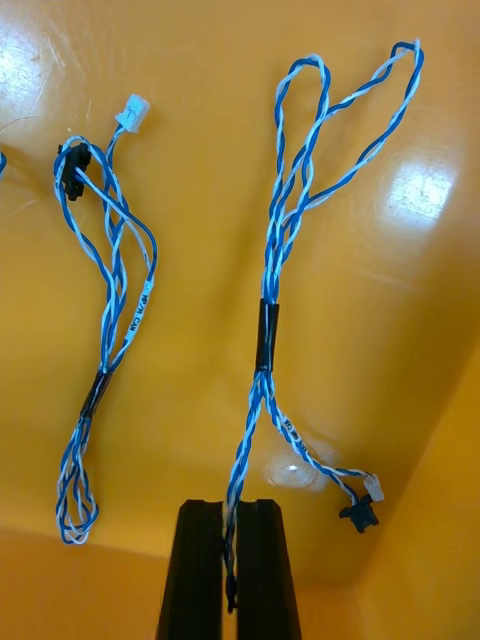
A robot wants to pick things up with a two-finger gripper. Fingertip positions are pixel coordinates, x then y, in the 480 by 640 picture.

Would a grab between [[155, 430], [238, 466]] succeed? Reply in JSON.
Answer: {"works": false, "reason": "off_balance"}

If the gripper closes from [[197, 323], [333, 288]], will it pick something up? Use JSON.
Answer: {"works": true}

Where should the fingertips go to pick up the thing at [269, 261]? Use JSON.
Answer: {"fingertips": [[219, 304], [308, 314]]}

